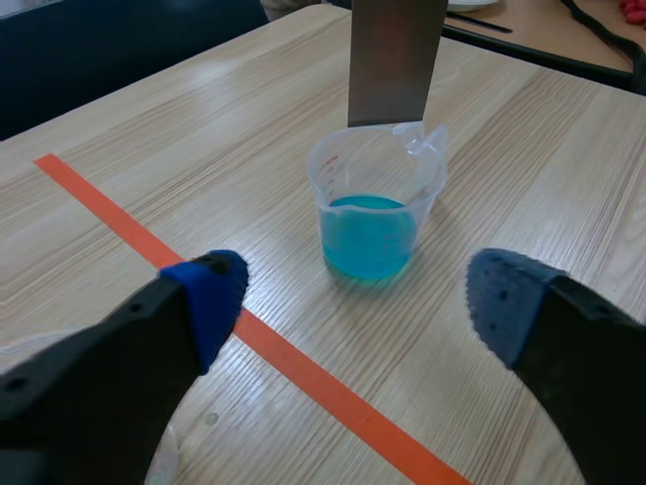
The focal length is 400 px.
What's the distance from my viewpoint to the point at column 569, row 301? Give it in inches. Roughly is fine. The camera is 3 inches from the point at column 569, row 301.
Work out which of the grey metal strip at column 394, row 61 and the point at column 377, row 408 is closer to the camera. The grey metal strip at column 394, row 61 is the nearer one.
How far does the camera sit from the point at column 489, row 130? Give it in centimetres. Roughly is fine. It's roughly 44 centimetres from the lens.
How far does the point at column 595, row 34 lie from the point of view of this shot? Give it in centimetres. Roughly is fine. It's roughly 60 centimetres from the lens.
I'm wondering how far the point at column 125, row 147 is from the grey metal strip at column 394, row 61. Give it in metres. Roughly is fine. I get 0.34 metres.
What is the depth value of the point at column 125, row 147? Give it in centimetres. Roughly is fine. Maybe 43 centimetres.
